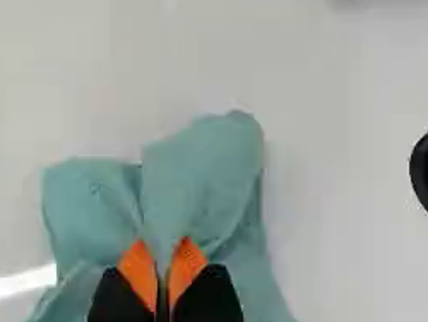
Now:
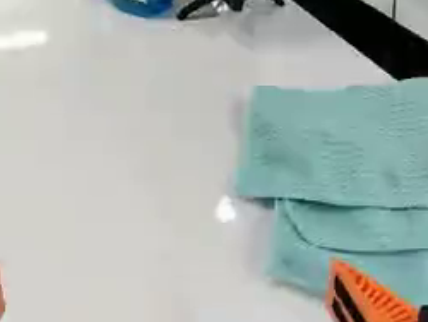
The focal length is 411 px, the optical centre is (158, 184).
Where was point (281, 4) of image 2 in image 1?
out of view
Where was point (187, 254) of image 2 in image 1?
out of view
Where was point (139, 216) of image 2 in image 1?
out of view
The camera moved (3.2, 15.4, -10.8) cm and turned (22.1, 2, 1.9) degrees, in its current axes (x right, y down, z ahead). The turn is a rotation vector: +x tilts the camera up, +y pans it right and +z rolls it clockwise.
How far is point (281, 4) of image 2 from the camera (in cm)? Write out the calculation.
In image 1: out of view, so can't triangulate
Depth ≈ 56.4 cm
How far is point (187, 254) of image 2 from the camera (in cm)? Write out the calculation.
In image 1: out of view, so can't triangulate
Depth ≈ 28.4 cm
